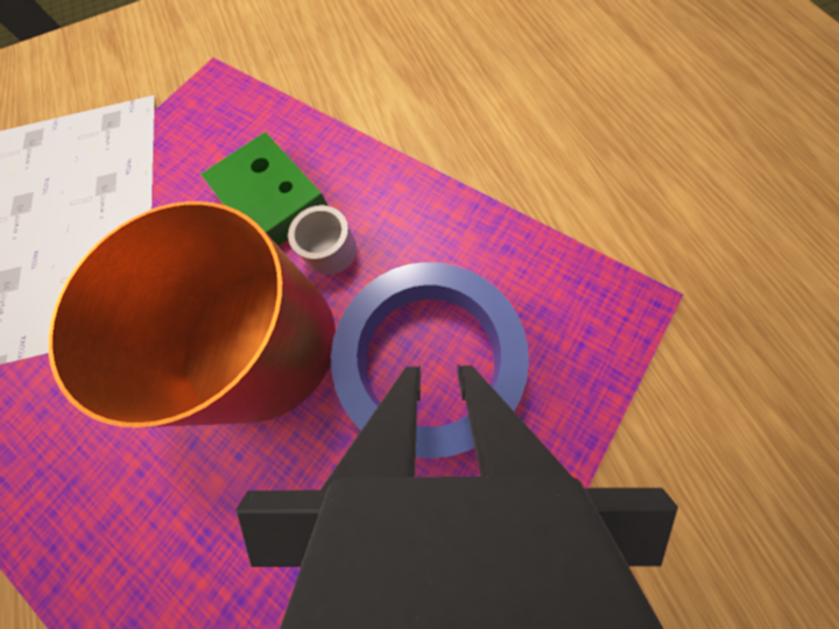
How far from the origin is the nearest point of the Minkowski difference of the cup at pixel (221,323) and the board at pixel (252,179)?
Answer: 1.3 centimetres
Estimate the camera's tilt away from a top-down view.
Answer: 18 deg
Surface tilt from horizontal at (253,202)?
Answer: 0 deg
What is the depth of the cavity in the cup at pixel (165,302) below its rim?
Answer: 7.2 centimetres
